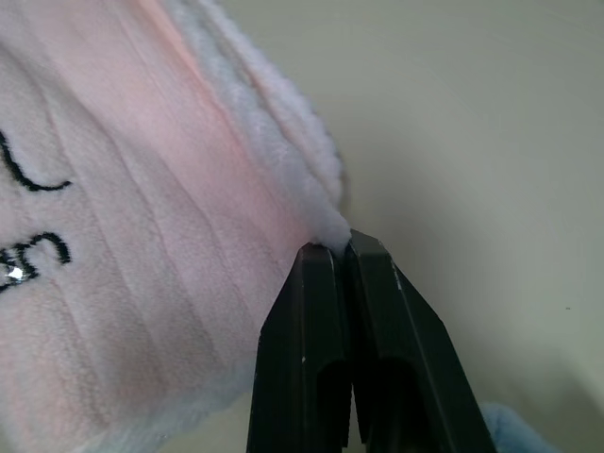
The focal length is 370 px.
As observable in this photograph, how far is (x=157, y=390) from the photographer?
85mm

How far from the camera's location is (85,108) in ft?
0.387

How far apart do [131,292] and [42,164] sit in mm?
48

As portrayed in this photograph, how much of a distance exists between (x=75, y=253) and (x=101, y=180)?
22 millimetres

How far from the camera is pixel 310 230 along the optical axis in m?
0.084

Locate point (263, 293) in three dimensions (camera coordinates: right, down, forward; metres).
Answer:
(-0.008, 0.017, 0.093)

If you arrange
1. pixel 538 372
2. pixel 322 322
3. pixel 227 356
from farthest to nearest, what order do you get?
pixel 538 372
pixel 227 356
pixel 322 322

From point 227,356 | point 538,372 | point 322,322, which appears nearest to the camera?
point 322,322

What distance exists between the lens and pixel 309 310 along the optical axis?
2.53 inches

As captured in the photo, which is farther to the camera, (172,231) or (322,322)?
(172,231)

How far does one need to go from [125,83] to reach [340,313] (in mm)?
105

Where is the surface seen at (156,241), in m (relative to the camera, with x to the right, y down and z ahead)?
(-0.038, 0.004, 0.099)

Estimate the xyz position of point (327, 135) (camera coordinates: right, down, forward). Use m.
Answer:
(0.009, -0.028, 0.116)

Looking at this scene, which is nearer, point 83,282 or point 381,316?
point 381,316

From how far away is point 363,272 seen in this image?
7.0cm

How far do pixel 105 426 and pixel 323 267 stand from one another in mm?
59

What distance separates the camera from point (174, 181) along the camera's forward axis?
0.107 metres

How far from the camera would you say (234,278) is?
0.095 m

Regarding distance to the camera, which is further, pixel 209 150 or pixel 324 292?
pixel 209 150

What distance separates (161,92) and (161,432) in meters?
0.097

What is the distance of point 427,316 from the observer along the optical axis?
6.5 cm

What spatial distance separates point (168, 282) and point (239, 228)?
0.023m

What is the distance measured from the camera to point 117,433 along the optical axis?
8.1 centimetres
